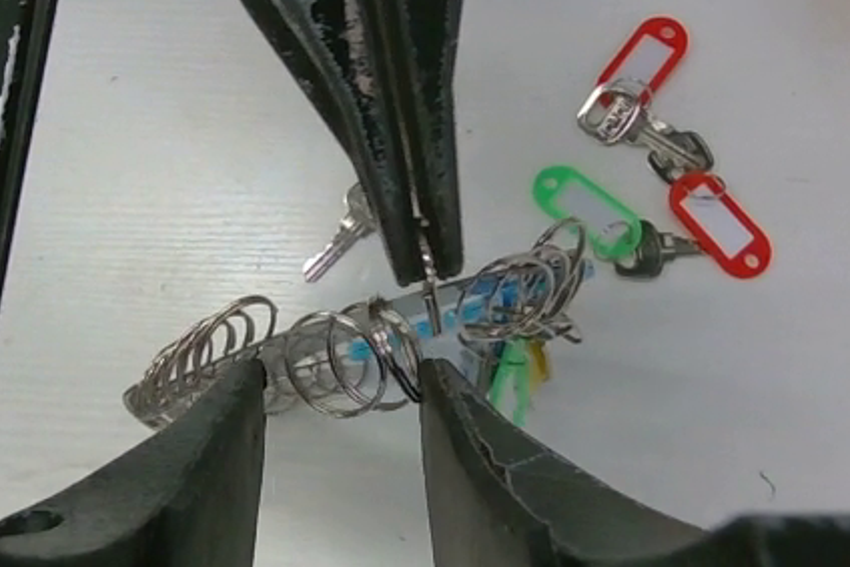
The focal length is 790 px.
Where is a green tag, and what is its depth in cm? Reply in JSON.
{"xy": [564, 193], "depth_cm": 31.9}
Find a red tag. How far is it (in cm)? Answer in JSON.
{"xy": [702, 203], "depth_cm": 31.1}
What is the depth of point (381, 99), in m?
0.130
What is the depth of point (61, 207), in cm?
33.4
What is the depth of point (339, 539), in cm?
29.2
